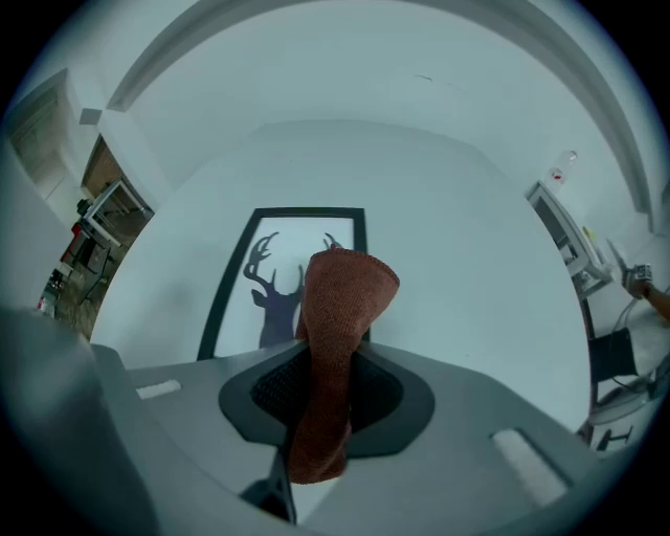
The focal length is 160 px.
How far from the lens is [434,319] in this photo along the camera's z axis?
12.9cm

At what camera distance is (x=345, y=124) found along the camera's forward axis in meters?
0.504

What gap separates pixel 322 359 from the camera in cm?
8.3

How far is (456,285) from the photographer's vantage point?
14.6 centimetres

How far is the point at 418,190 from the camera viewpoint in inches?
9.40

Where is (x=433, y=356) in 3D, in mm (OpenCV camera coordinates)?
(85, 79, 111)

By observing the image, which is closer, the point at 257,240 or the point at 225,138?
the point at 257,240

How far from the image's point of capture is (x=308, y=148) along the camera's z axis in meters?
0.347

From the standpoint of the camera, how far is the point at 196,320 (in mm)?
126

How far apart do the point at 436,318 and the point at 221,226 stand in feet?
0.950

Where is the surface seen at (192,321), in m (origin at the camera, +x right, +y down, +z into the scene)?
(-0.148, 0.060, 0.126)

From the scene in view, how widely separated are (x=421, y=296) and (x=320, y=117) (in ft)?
2.791

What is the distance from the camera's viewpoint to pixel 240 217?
0.680 ft

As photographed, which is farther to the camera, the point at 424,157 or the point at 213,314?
the point at 424,157

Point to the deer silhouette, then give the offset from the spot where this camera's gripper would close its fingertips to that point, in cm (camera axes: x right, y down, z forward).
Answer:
[270,290], offset (-5.4, -2.8, 3.7)

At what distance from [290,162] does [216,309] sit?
1.020ft

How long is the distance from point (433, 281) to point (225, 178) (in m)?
0.426

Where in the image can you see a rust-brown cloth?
(341,310)

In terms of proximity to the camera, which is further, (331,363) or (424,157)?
(424,157)
